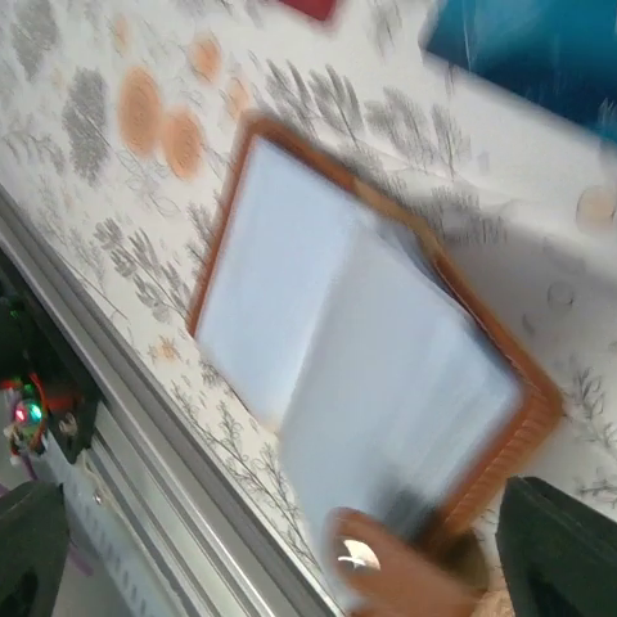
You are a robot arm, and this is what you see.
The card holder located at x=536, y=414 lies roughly 2.3 inches from the fingertips.
